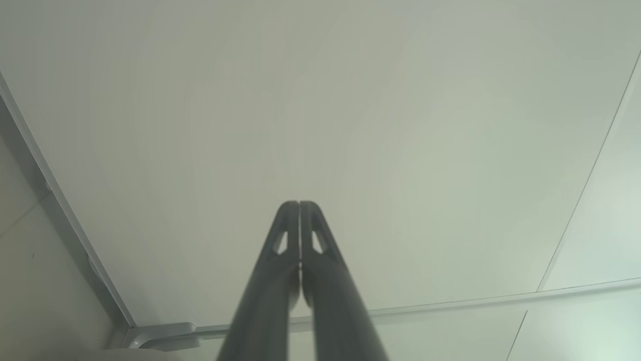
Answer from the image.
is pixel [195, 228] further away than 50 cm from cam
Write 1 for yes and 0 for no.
1

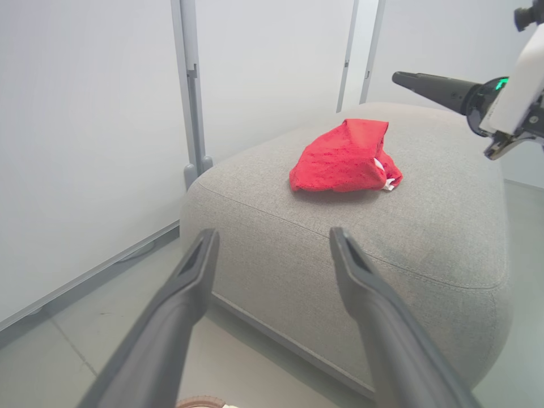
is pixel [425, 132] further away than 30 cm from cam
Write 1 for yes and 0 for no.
1

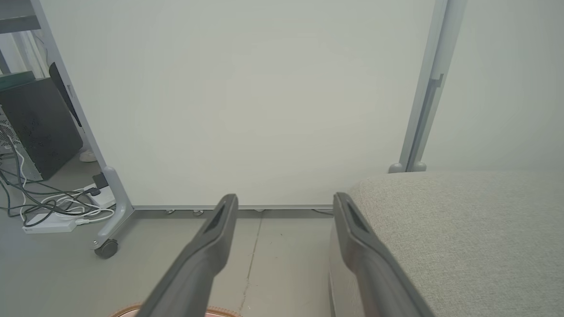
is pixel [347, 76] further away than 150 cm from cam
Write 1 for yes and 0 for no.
0

